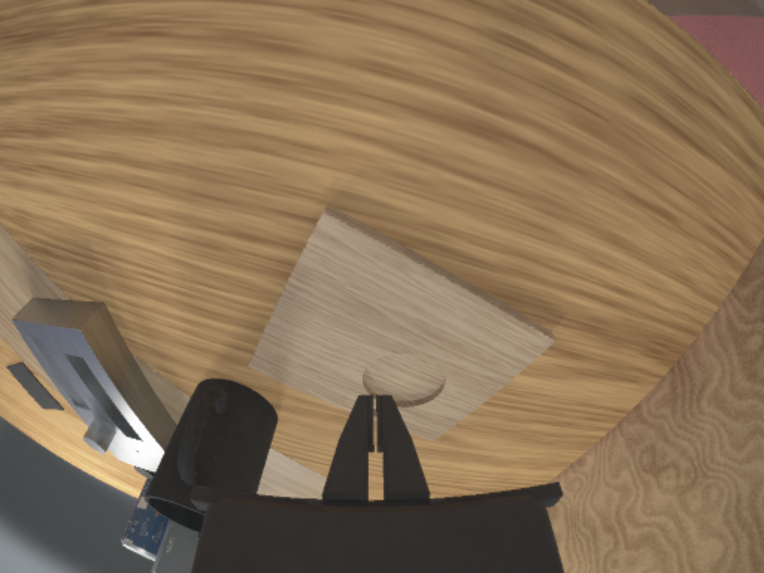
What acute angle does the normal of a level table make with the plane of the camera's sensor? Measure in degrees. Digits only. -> 55
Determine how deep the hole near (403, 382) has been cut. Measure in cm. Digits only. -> 0.5
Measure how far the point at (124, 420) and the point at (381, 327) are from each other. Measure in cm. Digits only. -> 28.3
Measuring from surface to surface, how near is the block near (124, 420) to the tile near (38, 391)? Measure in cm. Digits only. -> 11.8
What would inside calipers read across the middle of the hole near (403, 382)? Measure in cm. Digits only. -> 5.2
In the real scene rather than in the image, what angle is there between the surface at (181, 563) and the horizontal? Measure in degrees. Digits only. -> 90
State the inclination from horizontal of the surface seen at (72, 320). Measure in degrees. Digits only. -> 89
